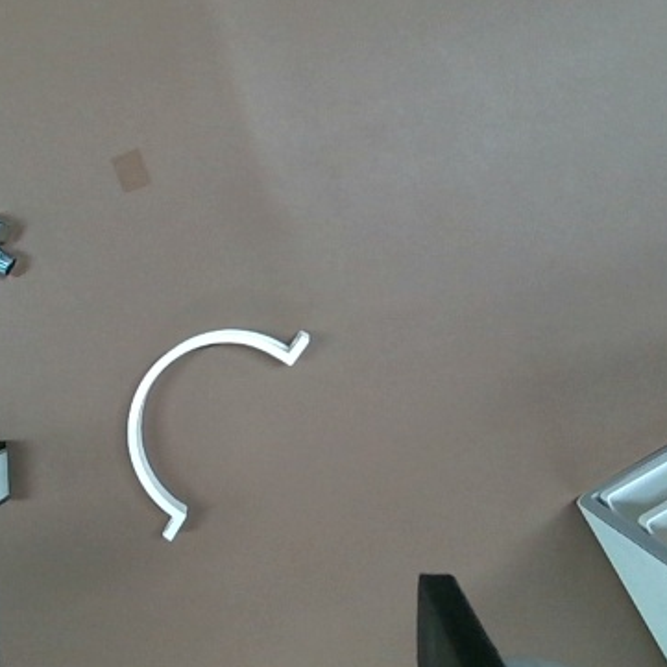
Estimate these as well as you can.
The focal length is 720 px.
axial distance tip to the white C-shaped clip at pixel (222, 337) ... 41.5 cm
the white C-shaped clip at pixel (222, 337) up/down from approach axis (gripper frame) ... 1.4 cm up
